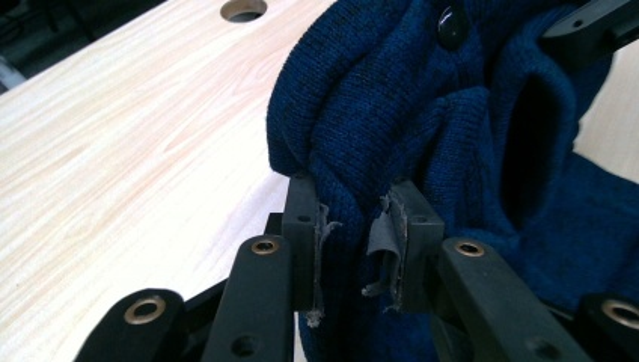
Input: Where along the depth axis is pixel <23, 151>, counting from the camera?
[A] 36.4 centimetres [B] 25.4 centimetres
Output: B
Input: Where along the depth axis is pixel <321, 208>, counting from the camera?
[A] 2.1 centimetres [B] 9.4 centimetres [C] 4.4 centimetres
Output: B
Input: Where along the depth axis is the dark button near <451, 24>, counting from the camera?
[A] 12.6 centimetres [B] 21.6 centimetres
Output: A
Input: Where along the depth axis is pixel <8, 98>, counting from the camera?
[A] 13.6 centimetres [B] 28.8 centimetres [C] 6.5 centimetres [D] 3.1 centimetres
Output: B
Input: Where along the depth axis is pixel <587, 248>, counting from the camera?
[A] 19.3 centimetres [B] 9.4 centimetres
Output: A
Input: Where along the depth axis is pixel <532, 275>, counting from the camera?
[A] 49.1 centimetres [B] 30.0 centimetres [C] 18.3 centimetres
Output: C
